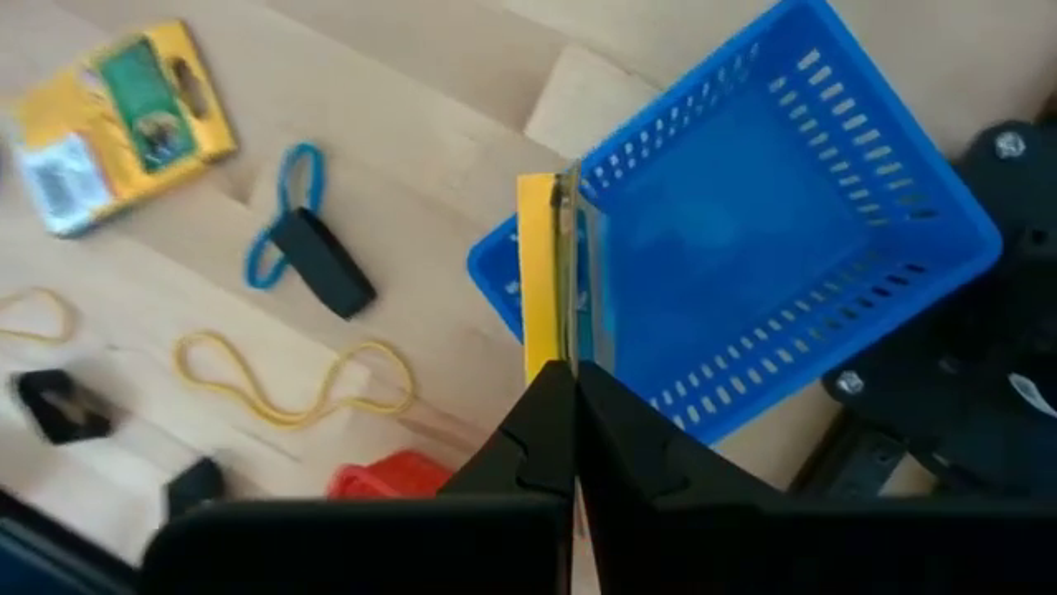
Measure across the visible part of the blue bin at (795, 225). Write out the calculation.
Physical size ≈ 11.1 cm
Edges: (656, 101), (848, 358)
Size in pixels = √((848 - 656)² + (358 - 101)²) = 321 px
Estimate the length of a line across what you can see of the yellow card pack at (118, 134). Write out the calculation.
Physical size ≈ 7.4 cm
Edges: (81, 59), (149, 195)
Size in pixels = √((149 - 81)² + (195 - 59)²) = 152 px
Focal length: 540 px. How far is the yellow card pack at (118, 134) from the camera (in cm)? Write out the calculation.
Distance from the camera = focal length · physical size / size in pixels = 540 · 7.4 / 152 = 26.3 cm
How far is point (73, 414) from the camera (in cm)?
29.3
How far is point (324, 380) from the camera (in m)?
0.284
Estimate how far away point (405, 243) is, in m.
0.266
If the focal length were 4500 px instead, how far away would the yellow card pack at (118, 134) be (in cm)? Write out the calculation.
Distance from the camera = focal length · physical size / size in pixels = 4500 · 7.4 / 152 = 219.1 cm
